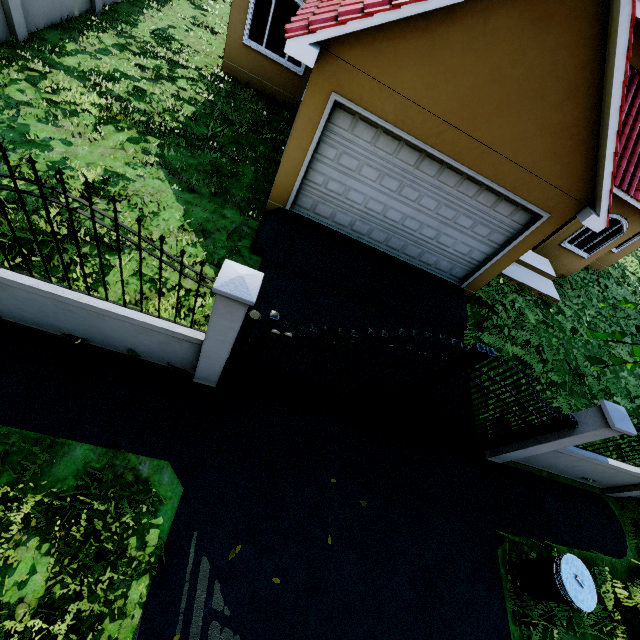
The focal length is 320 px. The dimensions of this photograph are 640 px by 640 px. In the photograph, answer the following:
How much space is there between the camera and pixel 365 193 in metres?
7.06

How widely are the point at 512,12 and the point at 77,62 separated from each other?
373 inches

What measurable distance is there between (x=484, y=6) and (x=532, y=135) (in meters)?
2.20

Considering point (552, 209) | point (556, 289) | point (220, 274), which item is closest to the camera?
point (220, 274)

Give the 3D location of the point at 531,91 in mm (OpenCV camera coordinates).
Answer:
(3449, -3727, 5219)

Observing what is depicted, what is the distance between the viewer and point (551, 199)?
657 cm

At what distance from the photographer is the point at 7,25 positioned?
7.20m

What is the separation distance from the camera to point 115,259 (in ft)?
18.1

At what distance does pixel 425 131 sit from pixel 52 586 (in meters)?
8.21

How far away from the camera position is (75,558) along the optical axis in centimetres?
352

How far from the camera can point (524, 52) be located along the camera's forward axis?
15.9ft

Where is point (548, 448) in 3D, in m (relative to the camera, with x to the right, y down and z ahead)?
(4.09, 2.30, 5.73)

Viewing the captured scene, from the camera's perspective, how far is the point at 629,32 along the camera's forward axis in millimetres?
4348

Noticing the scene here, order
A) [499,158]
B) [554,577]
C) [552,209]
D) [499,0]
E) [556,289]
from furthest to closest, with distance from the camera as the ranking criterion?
[556,289] > [552,209] > [499,158] > [554,577] > [499,0]

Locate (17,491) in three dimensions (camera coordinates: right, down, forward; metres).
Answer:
(-3.38, 1.92, 3.58)

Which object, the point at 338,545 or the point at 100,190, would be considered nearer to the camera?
the point at 338,545

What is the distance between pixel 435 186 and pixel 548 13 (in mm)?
2812

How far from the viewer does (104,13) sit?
9.60 metres

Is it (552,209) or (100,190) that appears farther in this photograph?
(552,209)

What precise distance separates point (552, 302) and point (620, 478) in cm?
629

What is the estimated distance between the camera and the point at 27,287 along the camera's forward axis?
12.3 feet

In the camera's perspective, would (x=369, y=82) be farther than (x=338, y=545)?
Yes

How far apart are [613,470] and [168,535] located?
8.33 metres
